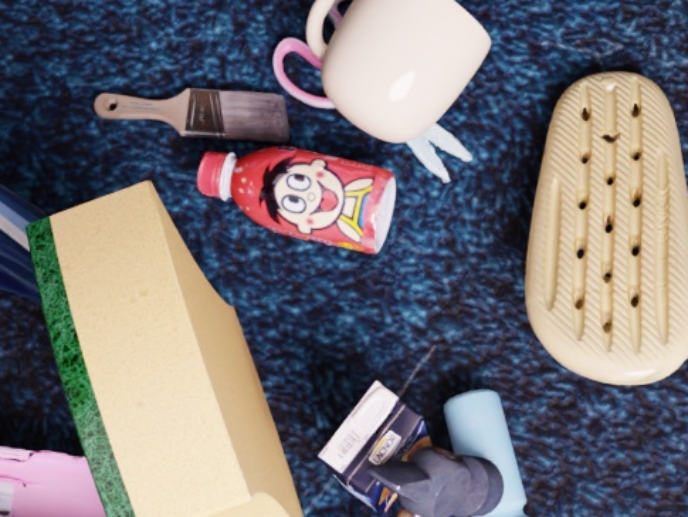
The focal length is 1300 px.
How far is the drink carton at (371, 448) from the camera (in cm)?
85.6
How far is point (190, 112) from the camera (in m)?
0.965
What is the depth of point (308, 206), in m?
0.896
